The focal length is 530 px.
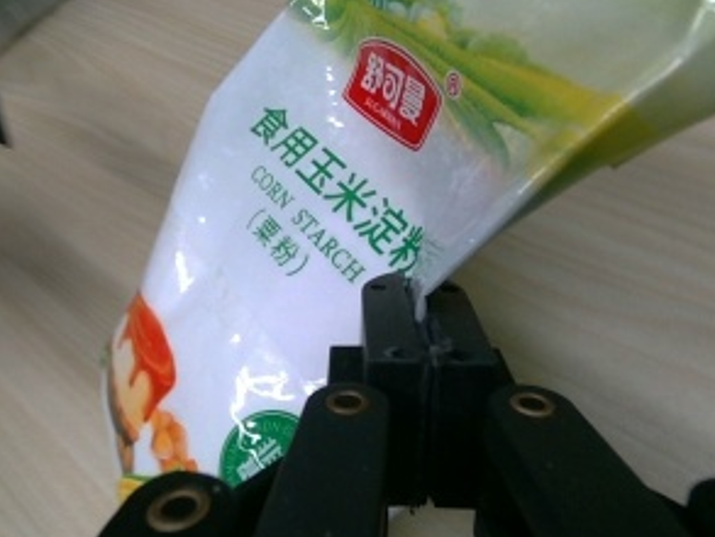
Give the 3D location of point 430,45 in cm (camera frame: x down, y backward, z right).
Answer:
(-4.1, -9.7, 1.3)

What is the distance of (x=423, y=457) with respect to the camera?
79 millimetres

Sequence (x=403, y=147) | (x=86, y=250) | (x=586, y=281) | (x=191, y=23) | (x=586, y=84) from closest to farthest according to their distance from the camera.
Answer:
(x=586, y=84) → (x=403, y=147) → (x=586, y=281) → (x=86, y=250) → (x=191, y=23)

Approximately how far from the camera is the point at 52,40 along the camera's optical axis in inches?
13.98

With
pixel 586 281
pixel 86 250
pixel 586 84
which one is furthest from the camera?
pixel 86 250

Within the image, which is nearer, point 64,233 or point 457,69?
point 457,69

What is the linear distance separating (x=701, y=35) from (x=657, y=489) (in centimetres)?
13.9

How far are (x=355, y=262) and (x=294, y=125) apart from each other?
0.151 ft

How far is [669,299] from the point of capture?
0.587 feet

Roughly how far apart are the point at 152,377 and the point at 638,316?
0.154 metres

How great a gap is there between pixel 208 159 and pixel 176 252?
27mm

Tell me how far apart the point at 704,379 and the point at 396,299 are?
12.8 centimetres

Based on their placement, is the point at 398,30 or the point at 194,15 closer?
the point at 398,30

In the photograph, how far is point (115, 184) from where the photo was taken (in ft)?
0.890

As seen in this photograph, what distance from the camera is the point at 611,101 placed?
7.0 centimetres

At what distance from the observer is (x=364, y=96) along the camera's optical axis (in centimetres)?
11.9

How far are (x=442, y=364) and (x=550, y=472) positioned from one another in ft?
0.072

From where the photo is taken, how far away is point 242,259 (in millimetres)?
122

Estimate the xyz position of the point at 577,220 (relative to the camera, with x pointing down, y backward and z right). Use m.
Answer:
(-0.018, -0.201, 0.083)

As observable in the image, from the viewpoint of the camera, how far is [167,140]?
278mm

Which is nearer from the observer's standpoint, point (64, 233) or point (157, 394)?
point (157, 394)

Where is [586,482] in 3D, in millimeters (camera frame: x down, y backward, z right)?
(23, -56, 24)

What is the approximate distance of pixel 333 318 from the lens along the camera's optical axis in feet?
0.337
